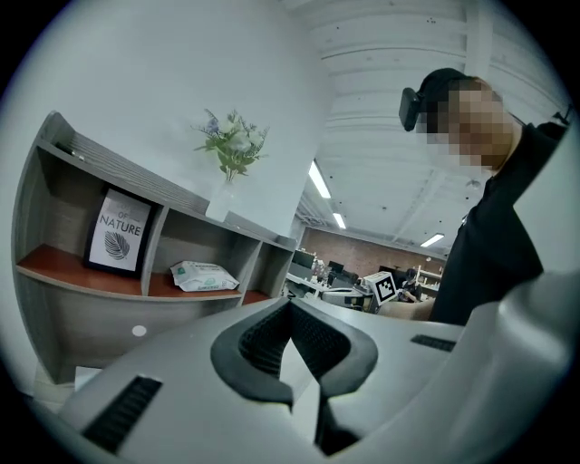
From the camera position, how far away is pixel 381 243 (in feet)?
12.237

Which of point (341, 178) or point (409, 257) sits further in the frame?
point (409, 257)

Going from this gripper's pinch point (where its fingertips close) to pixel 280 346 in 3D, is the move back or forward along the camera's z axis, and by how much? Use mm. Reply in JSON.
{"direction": "back", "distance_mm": 23}

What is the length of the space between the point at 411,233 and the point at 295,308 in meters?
4.123

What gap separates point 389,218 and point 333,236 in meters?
1.983

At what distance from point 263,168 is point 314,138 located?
0.591 metres

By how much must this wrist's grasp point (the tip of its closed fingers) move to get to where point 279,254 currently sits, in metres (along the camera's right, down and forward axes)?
(-0.055, 0.066, 0.614)

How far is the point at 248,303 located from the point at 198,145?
1.962ft

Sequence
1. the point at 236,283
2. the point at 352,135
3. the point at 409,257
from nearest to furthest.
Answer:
the point at 236,283 → the point at 352,135 → the point at 409,257

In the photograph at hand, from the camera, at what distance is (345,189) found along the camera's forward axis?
2.478 metres

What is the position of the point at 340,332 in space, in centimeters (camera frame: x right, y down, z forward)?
(2.8, 5.5, 6.2)

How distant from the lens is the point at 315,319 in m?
0.078

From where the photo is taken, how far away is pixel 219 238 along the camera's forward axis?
47.6cm

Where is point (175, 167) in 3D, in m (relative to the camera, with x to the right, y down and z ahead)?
(-0.312, -0.179, 0.294)

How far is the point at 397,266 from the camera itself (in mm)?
3342

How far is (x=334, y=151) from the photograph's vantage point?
5.661 feet

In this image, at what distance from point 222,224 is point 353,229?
4.426 meters

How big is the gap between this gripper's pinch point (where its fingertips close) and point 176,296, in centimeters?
34.1

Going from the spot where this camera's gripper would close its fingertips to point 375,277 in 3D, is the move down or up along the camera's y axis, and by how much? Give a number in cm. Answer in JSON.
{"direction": "down", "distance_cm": 6.1}

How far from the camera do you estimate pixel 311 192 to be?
3033 mm

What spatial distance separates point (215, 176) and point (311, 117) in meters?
0.808

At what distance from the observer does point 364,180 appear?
6.584ft

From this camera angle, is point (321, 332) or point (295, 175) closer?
point (321, 332)

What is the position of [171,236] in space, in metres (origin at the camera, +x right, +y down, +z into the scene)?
(-0.345, 0.015, 0.333)

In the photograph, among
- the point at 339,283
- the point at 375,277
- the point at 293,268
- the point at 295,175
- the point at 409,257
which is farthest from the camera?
the point at 409,257

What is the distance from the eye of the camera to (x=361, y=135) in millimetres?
1297
